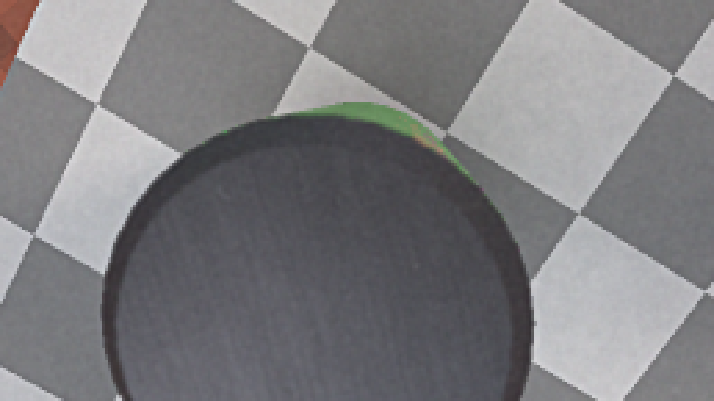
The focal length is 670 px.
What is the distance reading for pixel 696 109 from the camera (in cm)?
20.6

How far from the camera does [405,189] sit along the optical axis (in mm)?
92

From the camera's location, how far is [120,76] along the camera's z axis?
21.5 centimetres

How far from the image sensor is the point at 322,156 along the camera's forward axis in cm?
9.2
